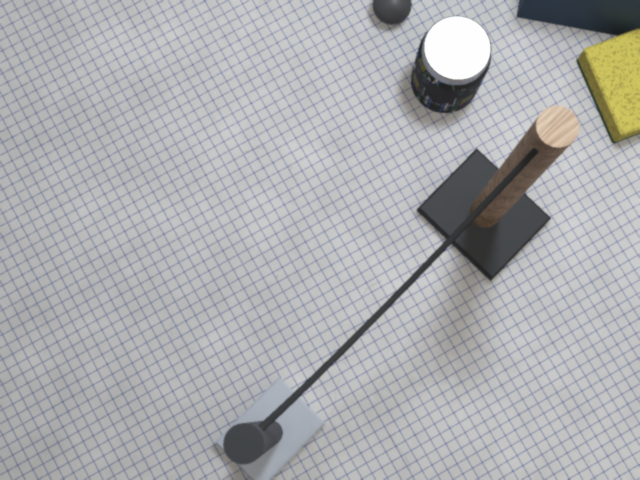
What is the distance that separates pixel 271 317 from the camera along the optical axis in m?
1.035

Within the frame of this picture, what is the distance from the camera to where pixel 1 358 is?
1.027 metres

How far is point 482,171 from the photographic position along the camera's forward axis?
1045mm

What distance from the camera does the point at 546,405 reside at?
1.023 m

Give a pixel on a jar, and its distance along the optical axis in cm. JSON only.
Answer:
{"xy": [450, 64], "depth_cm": 97.2}

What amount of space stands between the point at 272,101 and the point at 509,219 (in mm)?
265

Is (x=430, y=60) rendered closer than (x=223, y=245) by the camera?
Yes

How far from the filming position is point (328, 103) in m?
1.071

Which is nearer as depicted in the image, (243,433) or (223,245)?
(243,433)

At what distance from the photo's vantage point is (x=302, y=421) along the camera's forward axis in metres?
1.004

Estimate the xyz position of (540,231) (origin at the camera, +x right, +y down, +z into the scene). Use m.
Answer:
(0.219, -0.008, 1.051)

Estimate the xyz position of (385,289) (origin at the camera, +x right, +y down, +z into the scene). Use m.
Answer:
(0.064, 0.049, 1.040)

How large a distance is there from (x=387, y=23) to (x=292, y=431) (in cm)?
41.6

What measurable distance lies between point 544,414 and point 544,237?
0.569ft

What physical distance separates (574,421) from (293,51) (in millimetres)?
462

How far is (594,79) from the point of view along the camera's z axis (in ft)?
3.438

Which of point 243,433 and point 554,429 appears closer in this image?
point 243,433

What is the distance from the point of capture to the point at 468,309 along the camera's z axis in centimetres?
103.8
